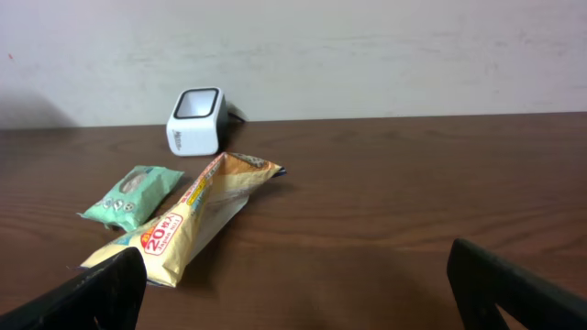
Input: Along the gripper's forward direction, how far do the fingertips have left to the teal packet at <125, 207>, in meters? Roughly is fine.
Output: The approach depth from the fingertips to the teal packet at <125, 207> is about 0.23 meters.
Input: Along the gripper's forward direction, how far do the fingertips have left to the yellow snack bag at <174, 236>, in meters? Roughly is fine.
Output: The approach depth from the fingertips to the yellow snack bag at <174, 236> is about 0.13 meters.
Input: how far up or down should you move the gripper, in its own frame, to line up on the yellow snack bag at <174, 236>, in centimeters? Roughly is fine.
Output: In the gripper's frame, the vertical correction needed to align with the yellow snack bag at <174, 236> is 9 centimeters down.
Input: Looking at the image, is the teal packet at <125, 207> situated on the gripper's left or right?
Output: Relative to the gripper, the teal packet at <125, 207> is on the left.
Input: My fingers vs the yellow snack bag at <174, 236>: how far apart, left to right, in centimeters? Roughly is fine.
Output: Measured left/right from the fingertips, the yellow snack bag at <174, 236> sits 10 centimeters to the left.
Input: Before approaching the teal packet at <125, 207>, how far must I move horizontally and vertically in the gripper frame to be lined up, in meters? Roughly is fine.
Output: In gripper coordinates, pointing the fingers straight at the teal packet at <125, 207> calls for a shift of 0.20 meters to the left and 0.13 meters down.
